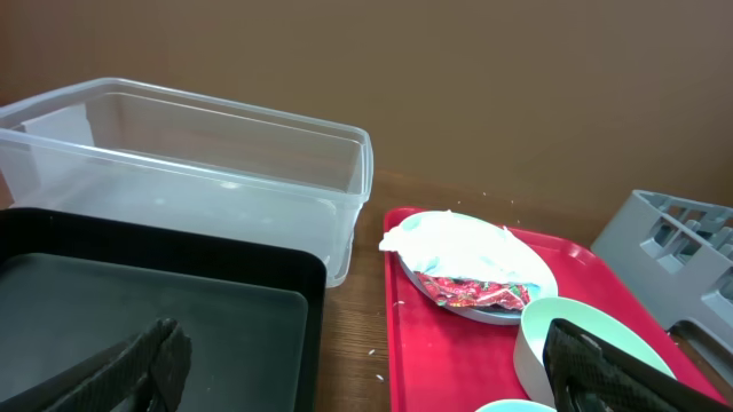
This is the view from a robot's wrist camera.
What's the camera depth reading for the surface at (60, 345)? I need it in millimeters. 249
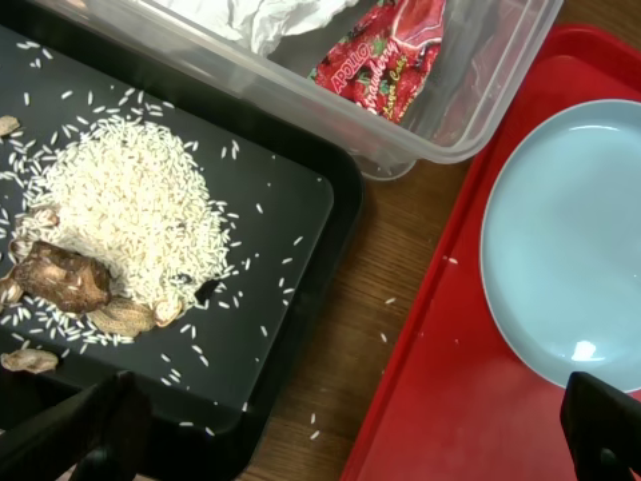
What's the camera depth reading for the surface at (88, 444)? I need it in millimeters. 80
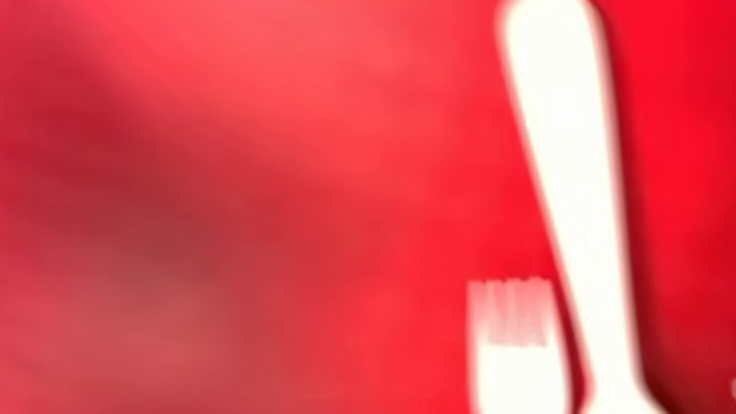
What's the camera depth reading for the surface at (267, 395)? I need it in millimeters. 218
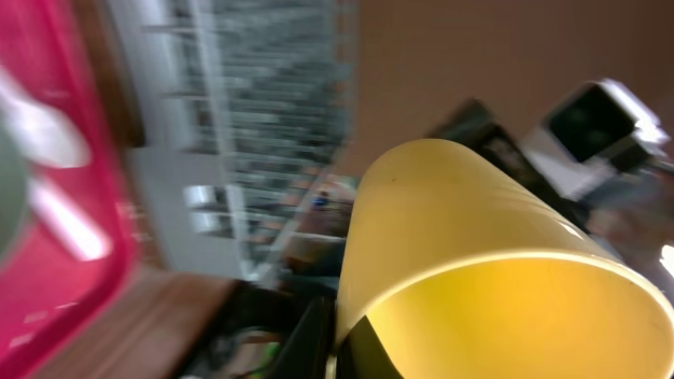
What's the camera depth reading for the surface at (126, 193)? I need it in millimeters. 326
